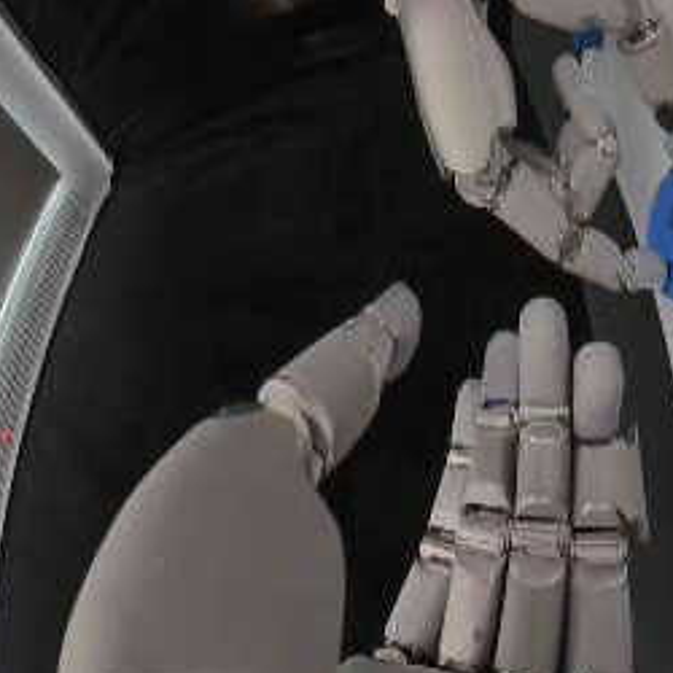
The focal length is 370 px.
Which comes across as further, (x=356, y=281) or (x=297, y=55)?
(x=297, y=55)

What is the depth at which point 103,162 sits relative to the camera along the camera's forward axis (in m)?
1.60

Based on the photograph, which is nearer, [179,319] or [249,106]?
[179,319]

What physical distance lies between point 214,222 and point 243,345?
18.37 inches

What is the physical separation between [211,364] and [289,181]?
0.54 metres

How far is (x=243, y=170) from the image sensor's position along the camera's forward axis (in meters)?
1.27

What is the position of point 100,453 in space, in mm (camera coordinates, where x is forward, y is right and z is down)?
(928, -701, 238)

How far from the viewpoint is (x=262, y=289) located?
975mm

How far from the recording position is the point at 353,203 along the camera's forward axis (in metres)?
1.02

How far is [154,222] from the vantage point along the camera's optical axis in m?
1.34

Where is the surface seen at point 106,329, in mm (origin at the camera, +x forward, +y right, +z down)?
(1161, -807, -56)

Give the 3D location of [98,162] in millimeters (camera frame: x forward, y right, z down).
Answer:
(1572, -1154, -739)

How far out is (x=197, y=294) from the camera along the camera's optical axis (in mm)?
1056

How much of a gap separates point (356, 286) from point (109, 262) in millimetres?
1090

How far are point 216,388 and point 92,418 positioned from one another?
1.628 feet

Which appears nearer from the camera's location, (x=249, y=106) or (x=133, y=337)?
(x=133, y=337)

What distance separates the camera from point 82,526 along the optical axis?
2.774 feet

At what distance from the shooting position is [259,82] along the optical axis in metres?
1.52

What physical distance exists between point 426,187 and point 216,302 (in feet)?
2.05

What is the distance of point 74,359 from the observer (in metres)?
1.17

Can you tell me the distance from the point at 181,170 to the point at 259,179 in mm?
467
